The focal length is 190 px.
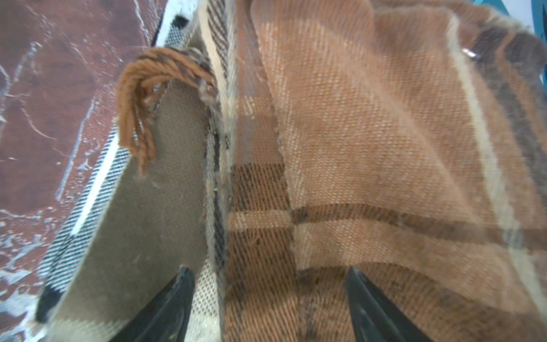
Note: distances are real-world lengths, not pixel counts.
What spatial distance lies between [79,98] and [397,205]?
0.664 feet

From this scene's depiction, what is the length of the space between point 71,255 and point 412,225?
0.178 meters

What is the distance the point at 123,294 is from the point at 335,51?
140mm

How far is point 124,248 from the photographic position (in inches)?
3.30

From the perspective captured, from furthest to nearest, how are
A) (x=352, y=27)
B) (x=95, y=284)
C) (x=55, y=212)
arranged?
(x=55, y=212) > (x=352, y=27) > (x=95, y=284)

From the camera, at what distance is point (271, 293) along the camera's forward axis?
0.304 ft

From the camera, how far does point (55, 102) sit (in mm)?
126

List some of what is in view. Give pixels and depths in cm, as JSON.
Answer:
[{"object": "brown tassel", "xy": [139, 98], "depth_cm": 9.3}, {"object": "brown blanket", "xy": [370, 133], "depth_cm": 9.2}]

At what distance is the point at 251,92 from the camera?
0.092 metres

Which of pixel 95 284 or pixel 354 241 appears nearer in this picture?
pixel 95 284

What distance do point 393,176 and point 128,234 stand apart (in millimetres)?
124

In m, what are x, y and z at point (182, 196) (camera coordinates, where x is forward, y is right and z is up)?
(0.100, -0.045, -0.013)

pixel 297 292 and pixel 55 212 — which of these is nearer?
pixel 297 292

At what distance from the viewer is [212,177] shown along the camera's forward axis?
4.10 inches

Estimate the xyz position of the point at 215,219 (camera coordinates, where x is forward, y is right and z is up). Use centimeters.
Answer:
(10.2, -2.8, -2.5)

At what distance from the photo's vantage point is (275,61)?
93 mm

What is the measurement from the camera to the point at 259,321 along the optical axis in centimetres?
9.1

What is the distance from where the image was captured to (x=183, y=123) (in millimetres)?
101
